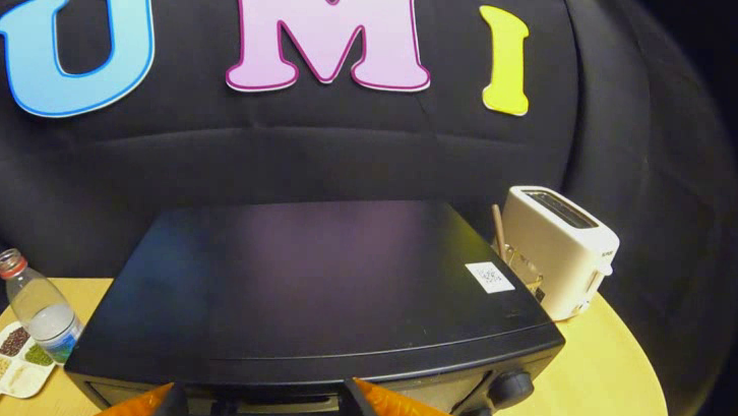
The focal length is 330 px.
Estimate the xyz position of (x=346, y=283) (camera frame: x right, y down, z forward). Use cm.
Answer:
(-1.5, 6.2, 23.3)

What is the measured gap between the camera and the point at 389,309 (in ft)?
0.692

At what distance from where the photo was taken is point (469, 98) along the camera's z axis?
65.0 centimetres

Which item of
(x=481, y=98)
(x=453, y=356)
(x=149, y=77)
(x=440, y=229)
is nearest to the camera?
(x=453, y=356)

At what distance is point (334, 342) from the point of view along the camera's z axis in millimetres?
177

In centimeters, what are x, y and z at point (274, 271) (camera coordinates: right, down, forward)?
(-7.0, 5.5, 23.6)

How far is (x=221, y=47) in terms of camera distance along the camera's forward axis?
43.9 centimetres

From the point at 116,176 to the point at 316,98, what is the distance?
39.6 centimetres

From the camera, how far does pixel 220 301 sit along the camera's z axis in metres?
0.195

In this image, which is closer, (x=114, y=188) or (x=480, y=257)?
(x=480, y=257)

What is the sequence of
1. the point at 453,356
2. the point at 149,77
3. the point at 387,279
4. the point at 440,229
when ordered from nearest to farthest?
the point at 453,356 < the point at 387,279 < the point at 440,229 < the point at 149,77

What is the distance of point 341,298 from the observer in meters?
0.216

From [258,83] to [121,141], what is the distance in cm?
26.6

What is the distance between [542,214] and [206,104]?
59.2 cm

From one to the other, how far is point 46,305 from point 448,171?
2.434 ft

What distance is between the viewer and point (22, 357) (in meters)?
0.213

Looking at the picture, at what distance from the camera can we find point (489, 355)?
7.02 inches

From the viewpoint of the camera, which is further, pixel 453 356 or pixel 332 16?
pixel 332 16

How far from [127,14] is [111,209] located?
429 mm

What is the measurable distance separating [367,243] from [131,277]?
202mm

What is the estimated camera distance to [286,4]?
0.444 meters

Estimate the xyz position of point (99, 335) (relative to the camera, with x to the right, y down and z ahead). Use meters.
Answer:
(-0.165, 0.092, 0.138)

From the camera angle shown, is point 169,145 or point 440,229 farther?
point 169,145
